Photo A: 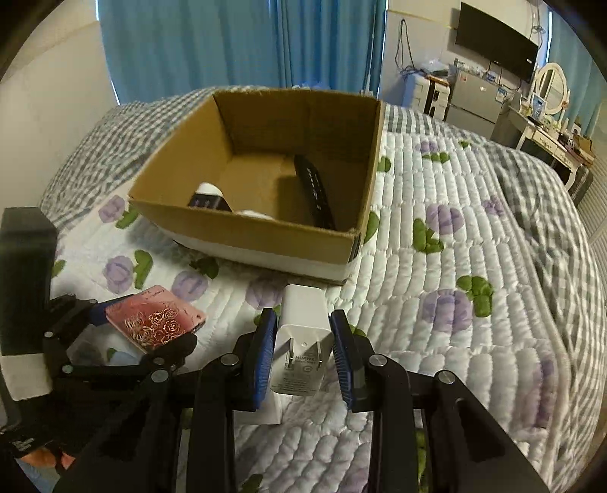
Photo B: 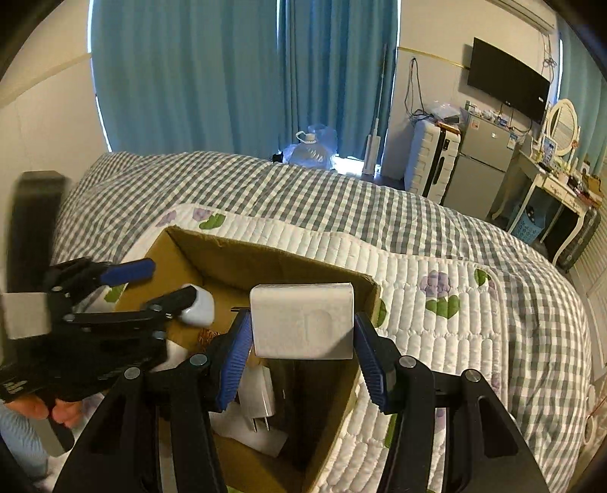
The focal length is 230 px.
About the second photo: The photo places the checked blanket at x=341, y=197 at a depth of thirty-nine centimetres.
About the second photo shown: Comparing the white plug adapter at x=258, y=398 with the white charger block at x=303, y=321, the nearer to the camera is the white charger block.
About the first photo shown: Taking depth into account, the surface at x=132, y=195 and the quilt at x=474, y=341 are thirty-one centimetres apart.
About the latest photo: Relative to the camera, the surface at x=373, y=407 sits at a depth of twenty centimetres.
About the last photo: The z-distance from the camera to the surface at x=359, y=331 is ten centimetres.
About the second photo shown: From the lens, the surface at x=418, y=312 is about twenty-five centimetres away.
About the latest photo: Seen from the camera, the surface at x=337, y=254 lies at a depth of thirty-one centimetres.
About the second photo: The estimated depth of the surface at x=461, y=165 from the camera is one hundred twenty-two centimetres.
